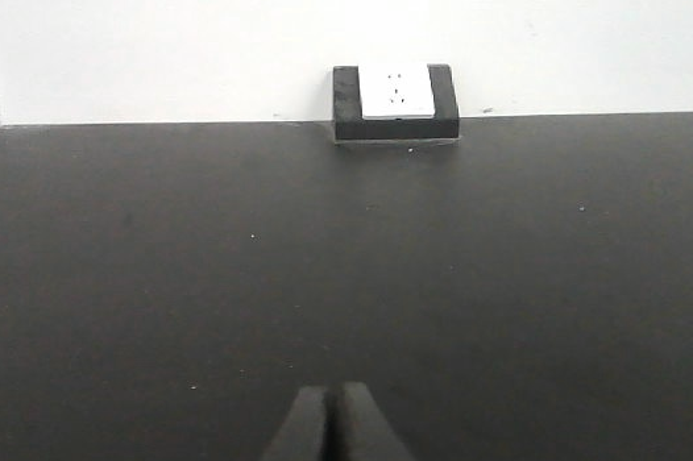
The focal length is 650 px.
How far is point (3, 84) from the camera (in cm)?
81.3
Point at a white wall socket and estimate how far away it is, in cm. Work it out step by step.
Position in the image: (395, 91)
Edges: (360, 91), (431, 91)
Apparent size = 431 - 360 = 71 px
Actual size: about 8.6 cm
Depth = focal length * actual size / apparent size = 650 * 8.6 / 71 = 78.7 cm
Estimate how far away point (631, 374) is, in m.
0.37
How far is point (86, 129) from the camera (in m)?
0.81
